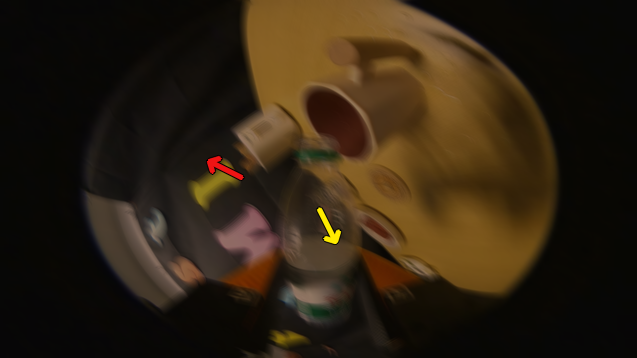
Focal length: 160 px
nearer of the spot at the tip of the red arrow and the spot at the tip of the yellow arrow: the spot at the tip of the yellow arrow
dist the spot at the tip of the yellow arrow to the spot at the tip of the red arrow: 90.5 cm
